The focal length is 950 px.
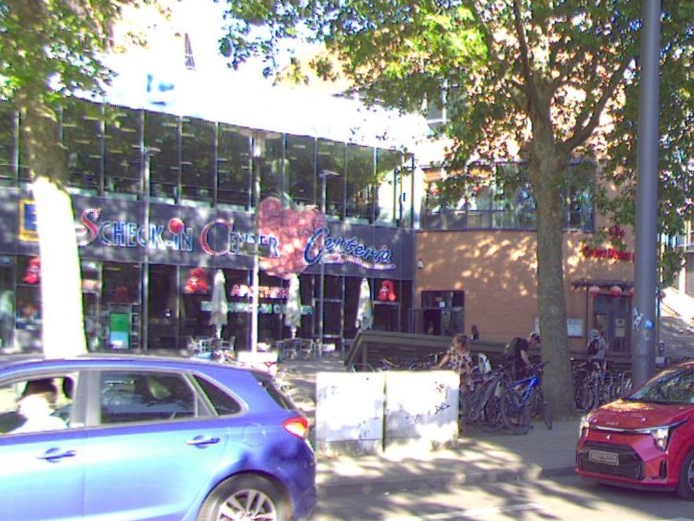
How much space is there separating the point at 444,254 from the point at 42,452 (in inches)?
1586

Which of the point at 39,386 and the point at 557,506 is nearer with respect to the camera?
the point at 39,386

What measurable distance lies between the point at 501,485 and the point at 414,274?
36668 millimetres

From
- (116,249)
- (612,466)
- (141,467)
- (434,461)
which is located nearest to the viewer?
(141,467)

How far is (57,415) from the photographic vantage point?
22.4ft

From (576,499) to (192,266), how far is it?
112 feet

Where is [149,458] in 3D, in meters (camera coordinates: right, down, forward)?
(-1.29, 1.28, 6.72)

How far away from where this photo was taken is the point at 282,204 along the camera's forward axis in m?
44.5

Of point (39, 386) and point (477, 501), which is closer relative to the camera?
point (39, 386)

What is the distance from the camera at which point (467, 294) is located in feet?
149

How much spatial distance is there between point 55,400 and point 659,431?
19.2 ft

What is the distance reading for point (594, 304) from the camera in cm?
4413

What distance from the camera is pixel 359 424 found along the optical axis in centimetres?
1230

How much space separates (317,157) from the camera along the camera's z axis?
50.9 meters

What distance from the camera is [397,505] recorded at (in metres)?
9.26

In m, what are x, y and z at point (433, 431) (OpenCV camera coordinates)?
(1.15, 2.19, 12.74)

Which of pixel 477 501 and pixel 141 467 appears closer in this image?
pixel 141 467

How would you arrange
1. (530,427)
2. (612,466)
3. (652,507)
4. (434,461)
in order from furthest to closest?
(530,427), (434,461), (612,466), (652,507)

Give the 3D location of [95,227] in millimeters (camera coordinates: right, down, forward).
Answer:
(-9643, -1122, 41112)

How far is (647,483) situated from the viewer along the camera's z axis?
9.49 meters

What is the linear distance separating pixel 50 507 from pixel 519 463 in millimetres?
6487

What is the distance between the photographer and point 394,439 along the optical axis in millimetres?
12480

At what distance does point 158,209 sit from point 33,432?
36230 millimetres
